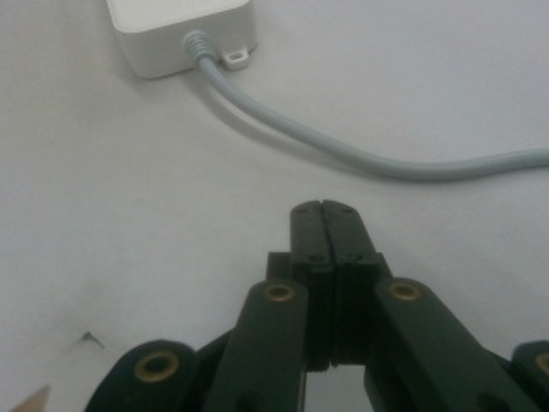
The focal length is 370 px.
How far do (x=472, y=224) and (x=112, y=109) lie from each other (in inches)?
6.93

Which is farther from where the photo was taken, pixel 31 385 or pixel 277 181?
pixel 277 181

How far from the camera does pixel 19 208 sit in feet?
0.531

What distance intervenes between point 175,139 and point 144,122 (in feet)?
0.067

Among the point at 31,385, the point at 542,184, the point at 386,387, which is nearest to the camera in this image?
the point at 386,387

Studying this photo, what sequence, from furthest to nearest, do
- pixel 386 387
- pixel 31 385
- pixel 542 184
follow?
pixel 542 184, pixel 31 385, pixel 386 387

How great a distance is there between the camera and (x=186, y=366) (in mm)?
57

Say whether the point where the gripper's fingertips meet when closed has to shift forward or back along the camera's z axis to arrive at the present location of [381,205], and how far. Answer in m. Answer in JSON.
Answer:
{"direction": "forward", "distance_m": 0.041}

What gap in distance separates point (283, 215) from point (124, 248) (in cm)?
6.5

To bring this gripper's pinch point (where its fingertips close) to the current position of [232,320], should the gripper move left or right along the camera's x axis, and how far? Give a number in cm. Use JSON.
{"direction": "left", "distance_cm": 2.8}

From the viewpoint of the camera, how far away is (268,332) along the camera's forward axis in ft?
0.203

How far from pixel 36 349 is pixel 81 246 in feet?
0.129

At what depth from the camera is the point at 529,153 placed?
157 millimetres

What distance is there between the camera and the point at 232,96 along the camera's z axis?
17.7cm

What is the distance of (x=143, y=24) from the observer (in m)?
0.178

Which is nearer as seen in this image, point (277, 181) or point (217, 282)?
point (217, 282)

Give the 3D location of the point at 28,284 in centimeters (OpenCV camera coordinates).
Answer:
(-9.3, 3.0, 14.4)

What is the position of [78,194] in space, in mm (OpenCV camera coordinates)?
(-85, -5, 164)

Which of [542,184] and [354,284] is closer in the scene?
[354,284]

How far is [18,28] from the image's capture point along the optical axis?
23.0 cm

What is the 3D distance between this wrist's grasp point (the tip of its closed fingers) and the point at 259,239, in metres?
0.042

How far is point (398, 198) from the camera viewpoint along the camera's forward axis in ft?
0.506

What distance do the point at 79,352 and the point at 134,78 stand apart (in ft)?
0.455

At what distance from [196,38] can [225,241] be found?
10.3cm

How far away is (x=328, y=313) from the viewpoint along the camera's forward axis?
0.079 m

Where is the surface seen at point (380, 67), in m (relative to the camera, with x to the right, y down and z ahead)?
(0.056, -0.074, 0.197)

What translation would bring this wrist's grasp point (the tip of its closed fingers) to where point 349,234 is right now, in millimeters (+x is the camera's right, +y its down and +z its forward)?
(5, 0, -21)
